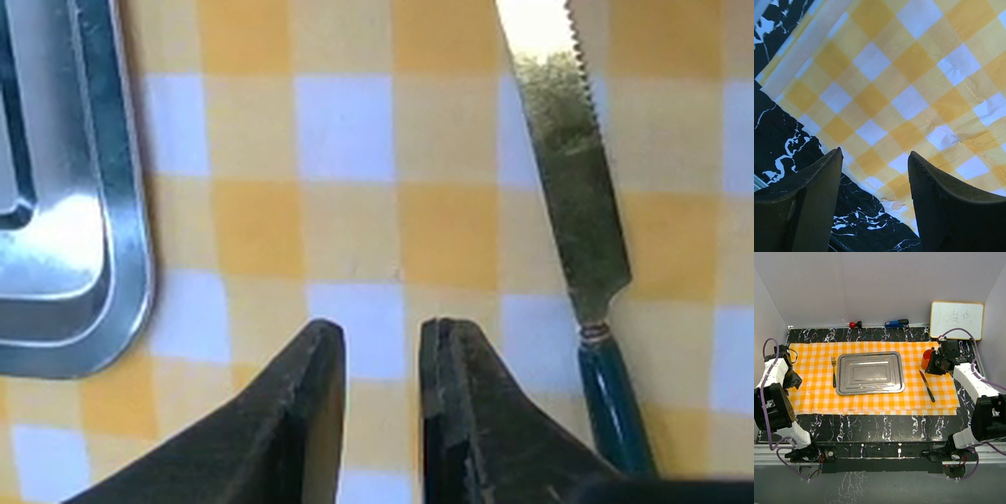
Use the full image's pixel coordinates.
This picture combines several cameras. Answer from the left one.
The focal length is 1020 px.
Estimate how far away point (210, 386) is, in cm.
28.6
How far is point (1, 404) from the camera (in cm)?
31.3
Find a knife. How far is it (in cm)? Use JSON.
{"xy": [543, 97], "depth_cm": 23.7}
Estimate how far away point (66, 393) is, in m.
0.30
